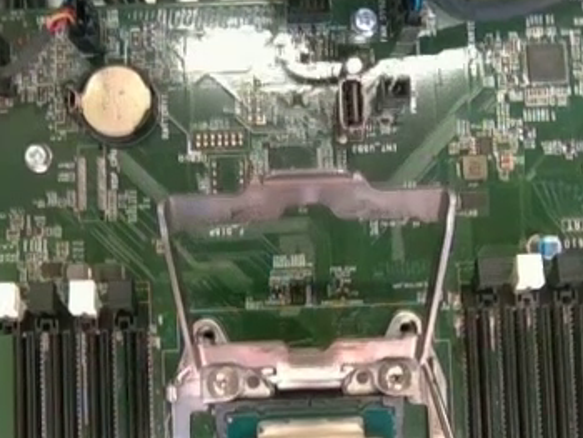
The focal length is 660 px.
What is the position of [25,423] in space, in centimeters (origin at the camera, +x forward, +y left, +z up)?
(17.9, 7.3, -5.6)

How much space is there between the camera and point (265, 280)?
0.185 meters

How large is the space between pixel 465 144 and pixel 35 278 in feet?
0.417

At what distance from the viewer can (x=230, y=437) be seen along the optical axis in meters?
0.174

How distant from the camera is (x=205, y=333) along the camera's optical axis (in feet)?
0.601

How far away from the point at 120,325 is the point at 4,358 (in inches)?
1.44

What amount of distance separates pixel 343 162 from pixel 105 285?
7.5cm

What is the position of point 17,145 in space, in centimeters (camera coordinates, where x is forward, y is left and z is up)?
(18.8, 7.8, 2.1)

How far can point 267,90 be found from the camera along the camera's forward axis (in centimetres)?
19.0

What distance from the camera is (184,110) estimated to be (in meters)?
0.189

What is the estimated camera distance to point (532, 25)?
0.630 ft

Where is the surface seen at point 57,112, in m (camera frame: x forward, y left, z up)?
(0.189, 0.067, 0.030)

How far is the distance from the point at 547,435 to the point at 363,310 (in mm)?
60

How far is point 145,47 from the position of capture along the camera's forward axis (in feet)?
0.626

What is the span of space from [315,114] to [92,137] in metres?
0.064

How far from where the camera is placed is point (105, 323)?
17.9 centimetres

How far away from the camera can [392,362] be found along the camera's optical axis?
0.582 ft

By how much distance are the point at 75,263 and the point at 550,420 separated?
0.138m
